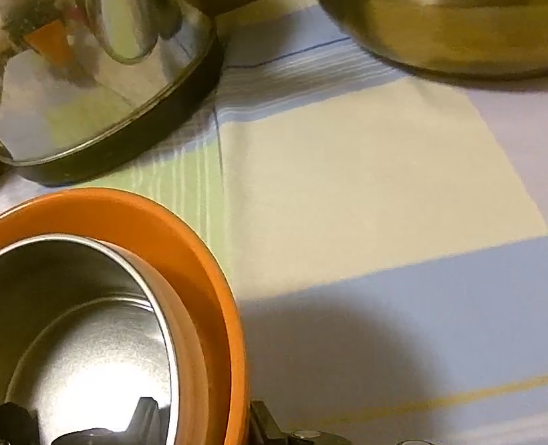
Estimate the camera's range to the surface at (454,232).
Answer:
I'd estimate 241 mm.
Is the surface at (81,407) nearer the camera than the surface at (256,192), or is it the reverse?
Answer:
The surface at (81,407) is the nearer one.
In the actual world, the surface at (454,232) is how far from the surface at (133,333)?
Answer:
I'd say 165 mm.
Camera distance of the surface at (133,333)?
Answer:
154 mm.
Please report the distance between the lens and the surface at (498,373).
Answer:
Depth: 190 mm.
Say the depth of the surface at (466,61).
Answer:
The surface at (466,61) sits about 278 mm away.
